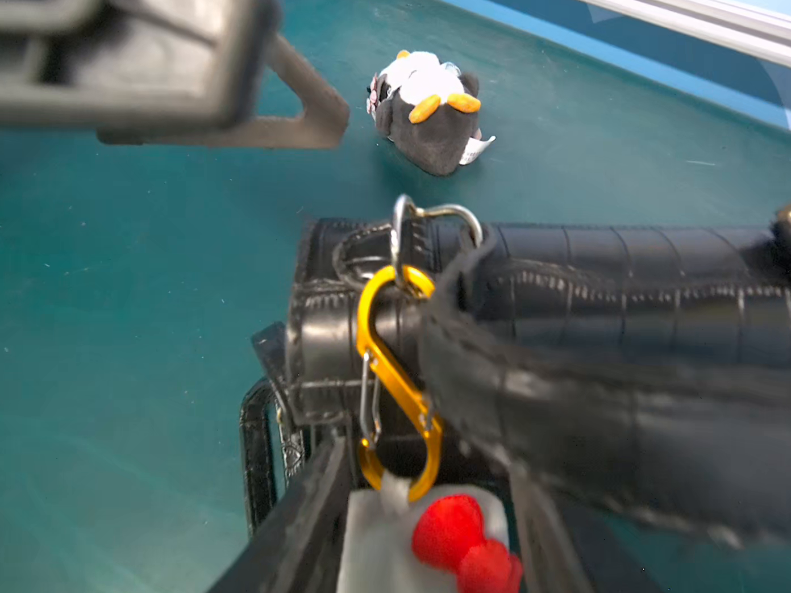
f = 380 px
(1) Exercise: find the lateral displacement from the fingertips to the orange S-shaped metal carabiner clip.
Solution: 1.5 centimeters left
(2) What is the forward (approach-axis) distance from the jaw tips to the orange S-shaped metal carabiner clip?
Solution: 2.1 centimeters
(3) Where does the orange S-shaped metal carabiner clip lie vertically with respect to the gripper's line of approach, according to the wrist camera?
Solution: 2.2 centimeters up
